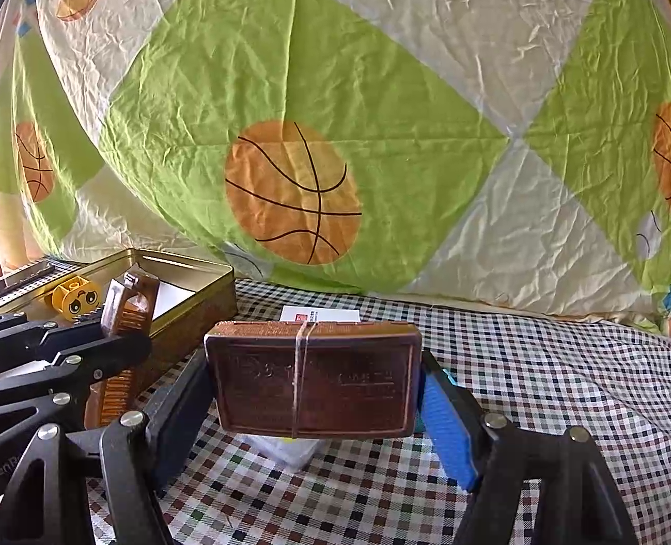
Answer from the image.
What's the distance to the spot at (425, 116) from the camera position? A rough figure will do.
~11 in

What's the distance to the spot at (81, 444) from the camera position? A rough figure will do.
~2 in

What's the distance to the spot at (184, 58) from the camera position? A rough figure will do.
~11 in

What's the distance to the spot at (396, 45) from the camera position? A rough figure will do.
~10 in

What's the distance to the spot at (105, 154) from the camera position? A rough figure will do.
~14 in

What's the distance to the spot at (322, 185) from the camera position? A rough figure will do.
~13 in

